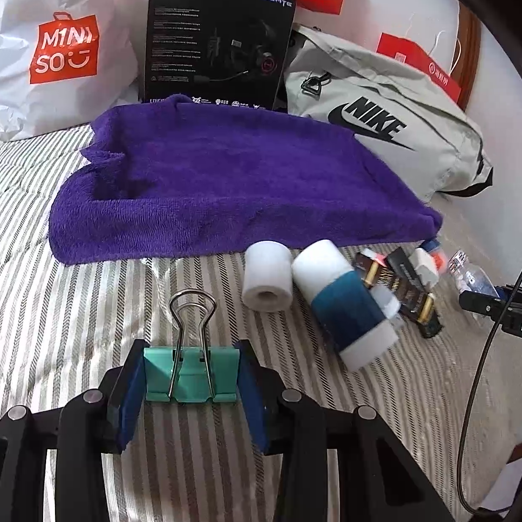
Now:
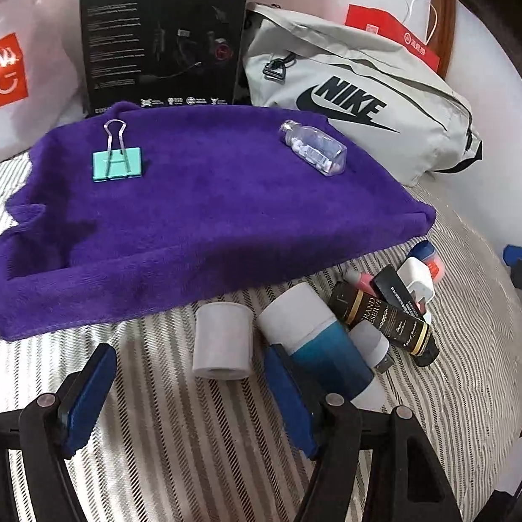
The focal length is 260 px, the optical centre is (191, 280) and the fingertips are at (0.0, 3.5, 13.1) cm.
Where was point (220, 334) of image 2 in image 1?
[268, 263]
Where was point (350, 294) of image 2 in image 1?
[367, 263]
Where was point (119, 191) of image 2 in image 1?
[177, 163]
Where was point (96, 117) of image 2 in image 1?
[155, 103]
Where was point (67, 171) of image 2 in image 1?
[130, 140]
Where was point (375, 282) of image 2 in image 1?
[388, 259]
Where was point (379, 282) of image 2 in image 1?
[391, 258]
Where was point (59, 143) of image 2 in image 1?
[122, 117]
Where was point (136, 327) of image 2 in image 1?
[192, 264]
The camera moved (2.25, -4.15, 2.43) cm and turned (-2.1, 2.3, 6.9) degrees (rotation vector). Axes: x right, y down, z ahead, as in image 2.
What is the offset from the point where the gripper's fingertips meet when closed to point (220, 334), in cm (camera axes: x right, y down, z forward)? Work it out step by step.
Same point in image 1: (268, 263)
Lens distortion: small
Corrected for the turn = (268, 263) rotated by (2.1, -2.3, -6.9) degrees = (254, 245)
Shift in y = 245 - 334 = -89 px
Pixels from centre = 245 - 280 = -35 px
Depth = (focal length * move down - pixels from centre * move ahead) / shift = (260 * (-4.15) - (-35) * 2.43) / (-89) = (-1079 - (-85.05)) / (-89) = -993.95 / (-89) = 11.2 cm
Right of the camera = (x - centre x) * depth / focal length = (220 - 191) * 11.2 / 260 = 1.2 cm
Down from the camera = (y - centre y) * depth / focal length = (334 - 280) * 11.2 / 260 = 2.3 cm
Offset = (right, down, depth) - fingertips = (1.2, 2.3, 11.2) - (0.0, 3.5, 13.1) = (1.2, -1.2, -1.9) cm
Between the fingers? maybe
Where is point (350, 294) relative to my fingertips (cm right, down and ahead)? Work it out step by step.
Same point in image 1: (367, 263)
Lens distortion: too large to triangulate
Estimated depth ≈ 13.8 cm
Right of the camera ≈ 9.7 cm
Down from the camera ≈ 0.8 cm
Offset = (right, down, depth) - fingertips = (9.7, 0.8, 13.8) - (0.0, 3.5, 13.1) = (9.7, -2.7, 0.7) cm
Between the fingers? no
